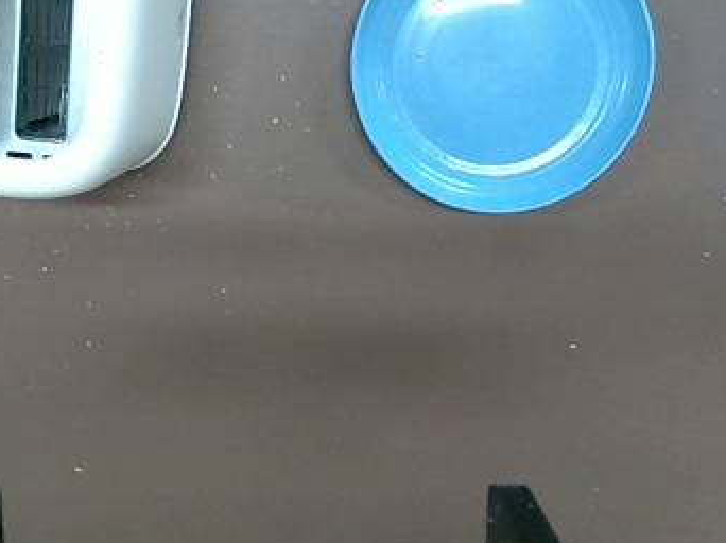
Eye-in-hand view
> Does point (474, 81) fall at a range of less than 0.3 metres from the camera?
No.
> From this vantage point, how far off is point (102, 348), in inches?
Roughly 23.7 inches.
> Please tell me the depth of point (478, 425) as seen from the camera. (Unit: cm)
Looks like 63.3 centimetres.
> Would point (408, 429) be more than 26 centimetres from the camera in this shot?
Yes.
